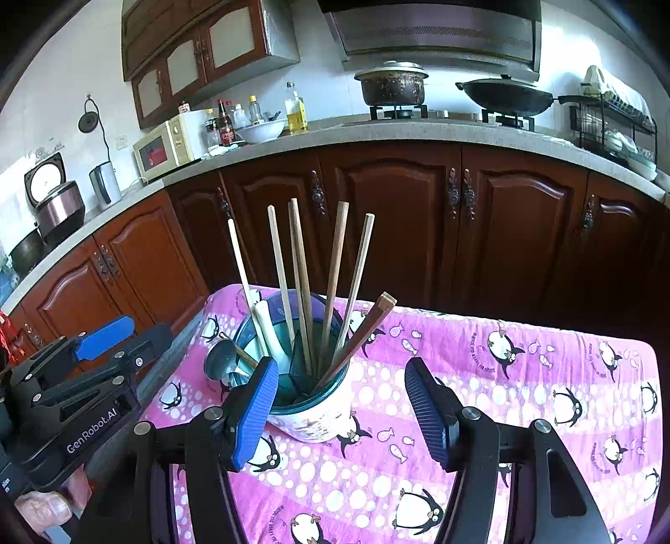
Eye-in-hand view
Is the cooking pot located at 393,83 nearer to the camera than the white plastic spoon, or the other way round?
The white plastic spoon.
